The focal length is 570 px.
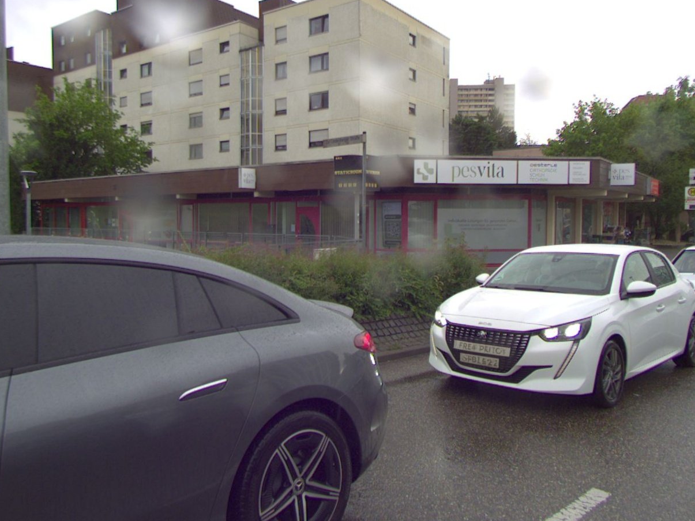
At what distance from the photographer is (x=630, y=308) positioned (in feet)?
18.9

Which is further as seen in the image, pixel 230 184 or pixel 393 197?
pixel 230 184

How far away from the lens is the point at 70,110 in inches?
1528

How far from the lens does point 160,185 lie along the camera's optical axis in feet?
90.6

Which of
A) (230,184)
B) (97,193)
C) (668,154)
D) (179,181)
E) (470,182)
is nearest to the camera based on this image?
(470,182)

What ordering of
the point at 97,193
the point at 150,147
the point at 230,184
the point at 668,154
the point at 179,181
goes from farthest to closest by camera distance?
the point at 150,147, the point at 668,154, the point at 97,193, the point at 179,181, the point at 230,184

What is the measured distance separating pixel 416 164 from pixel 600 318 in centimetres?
1546

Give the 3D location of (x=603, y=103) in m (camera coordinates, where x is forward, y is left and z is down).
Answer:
(46.13, -19.73, -11.82)

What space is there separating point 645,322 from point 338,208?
18.2m

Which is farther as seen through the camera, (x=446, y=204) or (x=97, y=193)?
(x=97, y=193)

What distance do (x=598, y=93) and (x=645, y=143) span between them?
8.18 meters

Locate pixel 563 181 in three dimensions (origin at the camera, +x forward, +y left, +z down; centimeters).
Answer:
(2170, -784, -280)

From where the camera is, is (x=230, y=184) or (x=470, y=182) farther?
(x=230, y=184)

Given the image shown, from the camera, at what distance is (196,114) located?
4944 centimetres

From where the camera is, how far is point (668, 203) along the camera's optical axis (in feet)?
131

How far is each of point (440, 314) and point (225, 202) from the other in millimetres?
22385

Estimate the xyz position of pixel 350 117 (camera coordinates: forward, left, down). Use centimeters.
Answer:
(4065, -15, -982)

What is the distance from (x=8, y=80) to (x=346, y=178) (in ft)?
38.5

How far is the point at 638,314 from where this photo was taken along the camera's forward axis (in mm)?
5881

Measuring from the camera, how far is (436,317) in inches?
244

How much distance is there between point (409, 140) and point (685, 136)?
19.2 meters

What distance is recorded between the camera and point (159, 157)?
172 feet

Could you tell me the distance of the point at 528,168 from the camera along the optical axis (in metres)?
21.2
